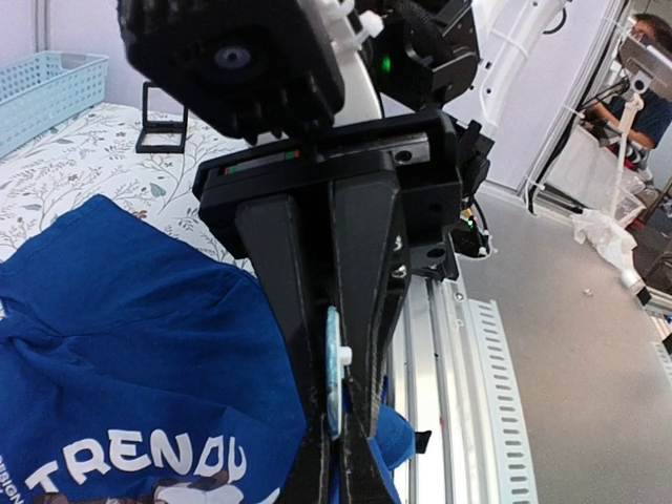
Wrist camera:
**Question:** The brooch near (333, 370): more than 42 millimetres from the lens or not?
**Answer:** Yep

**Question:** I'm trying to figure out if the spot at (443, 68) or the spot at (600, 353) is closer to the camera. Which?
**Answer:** The spot at (443, 68)

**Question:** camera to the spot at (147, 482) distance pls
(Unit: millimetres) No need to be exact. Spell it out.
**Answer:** One hundred sixty-one millimetres

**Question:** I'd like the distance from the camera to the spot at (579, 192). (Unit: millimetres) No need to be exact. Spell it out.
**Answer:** Six hundred eighty-eight millimetres

